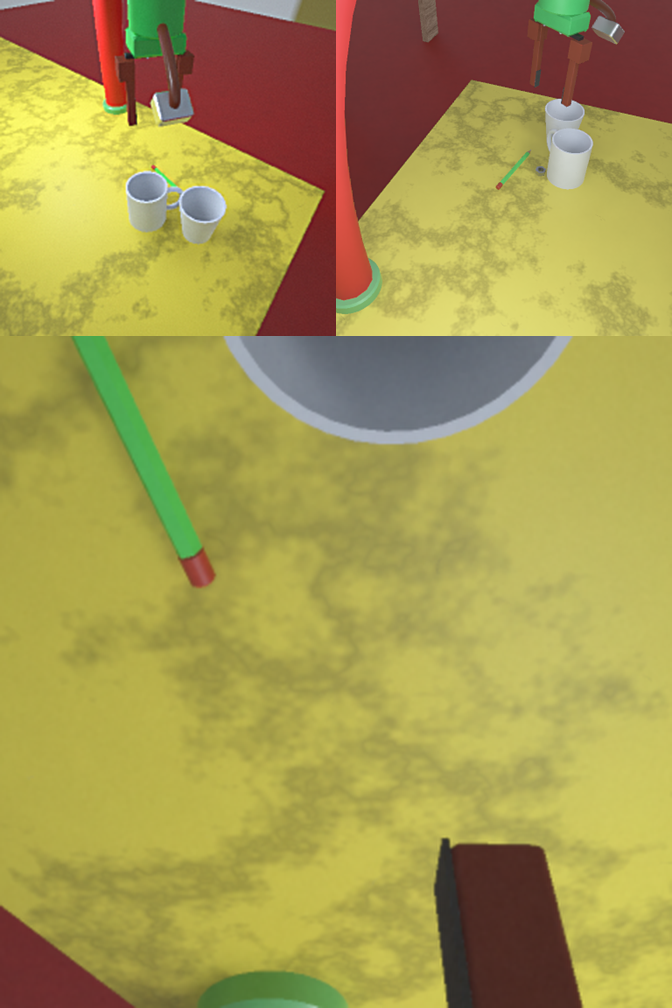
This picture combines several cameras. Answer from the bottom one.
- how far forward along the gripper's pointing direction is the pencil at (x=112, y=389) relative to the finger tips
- 0.192 meters
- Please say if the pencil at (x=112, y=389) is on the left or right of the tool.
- left
